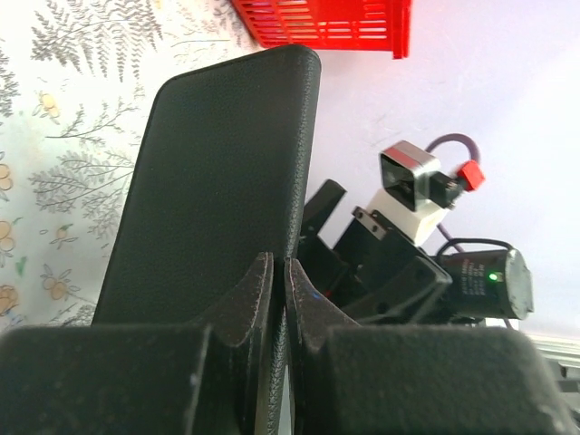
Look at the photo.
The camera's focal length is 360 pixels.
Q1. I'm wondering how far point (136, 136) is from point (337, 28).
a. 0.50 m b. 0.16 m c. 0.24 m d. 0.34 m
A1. d

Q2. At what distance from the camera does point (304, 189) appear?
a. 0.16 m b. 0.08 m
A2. a

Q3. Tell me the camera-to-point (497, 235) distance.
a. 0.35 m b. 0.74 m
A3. b

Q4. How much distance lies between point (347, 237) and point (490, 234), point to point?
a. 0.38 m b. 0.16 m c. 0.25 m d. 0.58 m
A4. d

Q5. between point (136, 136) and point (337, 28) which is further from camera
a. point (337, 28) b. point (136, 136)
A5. a

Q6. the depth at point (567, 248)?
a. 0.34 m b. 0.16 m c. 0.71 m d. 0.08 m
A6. c

